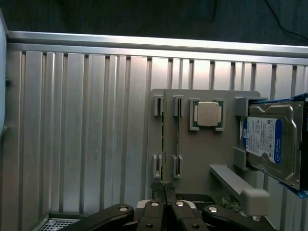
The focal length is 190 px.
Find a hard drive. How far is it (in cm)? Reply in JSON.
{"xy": [269, 139], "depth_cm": 26.0}
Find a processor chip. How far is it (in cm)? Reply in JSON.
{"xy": [208, 114], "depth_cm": 34.0}
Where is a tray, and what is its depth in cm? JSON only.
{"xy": [202, 154], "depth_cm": 35.6}
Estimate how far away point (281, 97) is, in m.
0.36
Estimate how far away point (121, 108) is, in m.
0.36
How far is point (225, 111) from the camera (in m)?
0.35
